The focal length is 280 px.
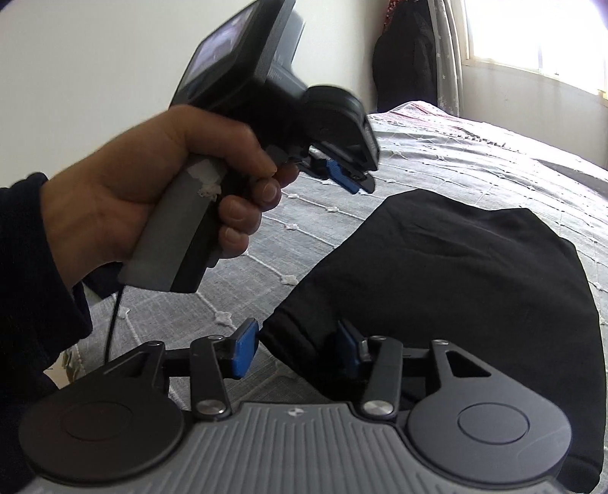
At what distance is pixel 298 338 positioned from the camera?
0.140 m

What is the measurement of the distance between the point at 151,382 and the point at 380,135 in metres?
0.864

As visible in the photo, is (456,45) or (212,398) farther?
(456,45)

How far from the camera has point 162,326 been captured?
230mm

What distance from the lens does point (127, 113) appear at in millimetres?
916

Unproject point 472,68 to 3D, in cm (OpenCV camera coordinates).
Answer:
(141.8, -150.6, 151.1)

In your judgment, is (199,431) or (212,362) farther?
(212,362)

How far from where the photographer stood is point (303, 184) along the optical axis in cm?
47.1

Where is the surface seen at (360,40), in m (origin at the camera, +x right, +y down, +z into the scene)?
(0.496, -1.612, 1.586)

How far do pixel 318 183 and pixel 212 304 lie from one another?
29.8 centimetres

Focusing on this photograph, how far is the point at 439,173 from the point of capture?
1.595 ft

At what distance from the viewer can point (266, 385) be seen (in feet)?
0.575

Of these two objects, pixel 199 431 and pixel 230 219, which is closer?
pixel 199 431

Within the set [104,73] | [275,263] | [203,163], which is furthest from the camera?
[104,73]

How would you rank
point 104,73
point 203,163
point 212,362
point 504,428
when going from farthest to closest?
1. point 104,73
2. point 203,163
3. point 212,362
4. point 504,428

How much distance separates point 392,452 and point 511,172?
2.377ft

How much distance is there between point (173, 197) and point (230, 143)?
1.65 inches

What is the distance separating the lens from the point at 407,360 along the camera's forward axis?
0.084 meters

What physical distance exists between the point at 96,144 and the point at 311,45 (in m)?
1.329

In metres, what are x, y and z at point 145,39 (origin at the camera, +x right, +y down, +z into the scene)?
(-0.619, -0.919, 0.794)

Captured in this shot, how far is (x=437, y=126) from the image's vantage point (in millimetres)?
928

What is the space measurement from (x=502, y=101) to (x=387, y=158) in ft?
6.435

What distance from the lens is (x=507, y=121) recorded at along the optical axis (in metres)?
1.525
